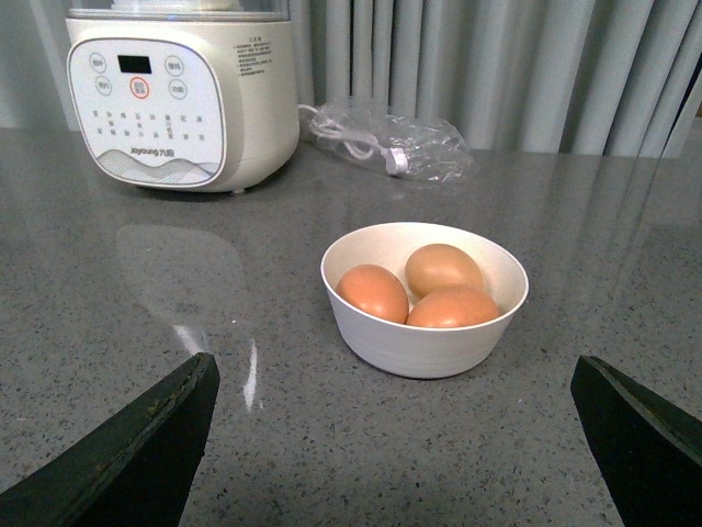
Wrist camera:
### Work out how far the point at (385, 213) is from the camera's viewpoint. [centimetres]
44 cm

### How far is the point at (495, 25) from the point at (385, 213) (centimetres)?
33 cm

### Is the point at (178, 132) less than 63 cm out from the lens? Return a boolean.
True

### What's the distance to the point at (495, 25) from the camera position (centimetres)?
57 cm

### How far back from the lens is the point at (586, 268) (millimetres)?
351 mm

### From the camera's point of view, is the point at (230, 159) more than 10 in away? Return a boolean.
True

